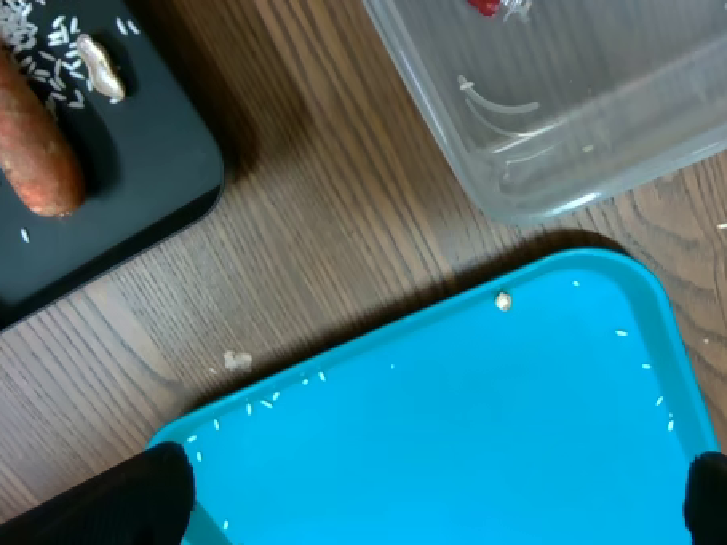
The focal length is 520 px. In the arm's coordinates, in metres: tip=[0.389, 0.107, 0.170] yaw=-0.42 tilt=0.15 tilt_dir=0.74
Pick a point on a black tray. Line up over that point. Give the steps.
Black tray: pixel (119, 208)
Spot straight below the gripper: (421, 245)
Error right in the picture ≈ -0.146 m
Error up in the picture ≈ 0.019 m
Picture right, in the arm's axes = (cos(yaw), sin(yaw)) = (cos(-0.42), sin(-0.42)) = (0.913, -0.408)
Picture up, in the arm's axes = (-sin(yaw), cos(yaw)) = (0.408, 0.913)
Move = error right × picture right + error up × picture up = -0.146 × (0.913, -0.408) + 0.019 × (0.408, 0.913) = (-0.126, 0.077) m
Target = tip + move = (0.389, 0.107) + (-0.126, 0.077) = (0.263, 0.184) m
Distance to move = √((-0.126)² + 0.077²) = 0.148 m
Lined up to begin with (within 0.02 m)? 0.148 ≥ 0.02, so no
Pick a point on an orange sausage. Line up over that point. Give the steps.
Orange sausage: pixel (16, 119)
Spot straight below the gripper: (421, 245)
Error right in the picture ≈ -0.168 m
Error up in the picture ≈ 0.060 m
Picture right, in the arm's axes = (cos(yaw), sin(yaw)) = (cos(-0.42), sin(-0.42)) = (0.913, -0.408)
Picture up, in the arm's axes = (-sin(yaw), cos(yaw)) = (0.408, 0.913)
Move = error right × picture right + error up × picture up = -0.168 × (0.913, -0.408) + 0.060 × (0.408, 0.913) = (-0.129, 0.123) m
Target = tip + move = (0.389, 0.107) + (-0.129, 0.123) = (0.260, 0.230) m
Distance to move = √((-0.129)² + 0.123²) = 0.178 m
Lined up to begin with (within 0.02 m)? 0.178 ≥ 0.02, so no
